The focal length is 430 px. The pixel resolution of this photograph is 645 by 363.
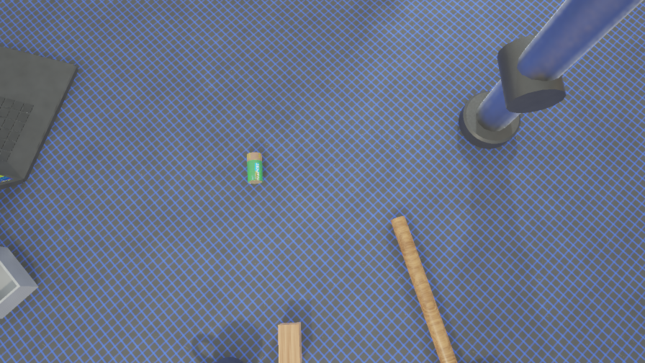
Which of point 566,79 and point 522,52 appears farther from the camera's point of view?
point 566,79

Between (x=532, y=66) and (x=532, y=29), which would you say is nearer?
(x=532, y=66)

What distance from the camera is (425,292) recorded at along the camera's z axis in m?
0.671

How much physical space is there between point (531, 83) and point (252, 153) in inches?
17.32

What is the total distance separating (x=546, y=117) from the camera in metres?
0.772

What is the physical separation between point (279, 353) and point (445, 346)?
0.252m

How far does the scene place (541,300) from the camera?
690mm

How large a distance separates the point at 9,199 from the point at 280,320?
0.519 metres

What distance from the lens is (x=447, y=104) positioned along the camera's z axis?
78.1 cm

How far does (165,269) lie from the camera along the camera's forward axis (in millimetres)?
710

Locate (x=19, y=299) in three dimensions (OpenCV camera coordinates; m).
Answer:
(-0.491, 0.192, 0.691)

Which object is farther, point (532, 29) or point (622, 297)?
point (532, 29)

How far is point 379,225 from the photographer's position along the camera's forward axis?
725 millimetres

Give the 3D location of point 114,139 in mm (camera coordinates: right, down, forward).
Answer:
(-376, -76, 770)

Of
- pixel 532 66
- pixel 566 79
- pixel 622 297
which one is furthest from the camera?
pixel 566 79

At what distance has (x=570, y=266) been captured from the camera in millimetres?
704

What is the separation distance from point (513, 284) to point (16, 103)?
0.928 m

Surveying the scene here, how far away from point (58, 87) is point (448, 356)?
0.819 meters

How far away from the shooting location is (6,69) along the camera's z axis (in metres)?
0.796

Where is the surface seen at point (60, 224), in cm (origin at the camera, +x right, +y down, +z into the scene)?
(-45.0, 7.4, 73.1)

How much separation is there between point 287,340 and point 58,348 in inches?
14.67

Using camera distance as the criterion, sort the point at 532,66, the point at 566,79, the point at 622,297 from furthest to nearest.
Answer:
1. the point at 566,79
2. the point at 622,297
3. the point at 532,66

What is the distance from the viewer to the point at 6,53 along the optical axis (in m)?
0.805
